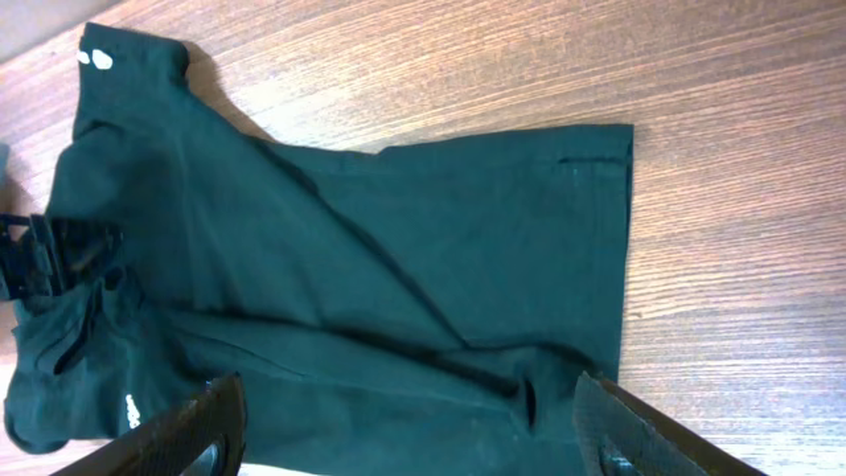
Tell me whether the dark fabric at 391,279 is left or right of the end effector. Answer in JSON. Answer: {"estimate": "left"}
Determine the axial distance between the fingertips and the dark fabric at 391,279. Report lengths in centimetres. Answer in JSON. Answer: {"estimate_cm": 21.3}
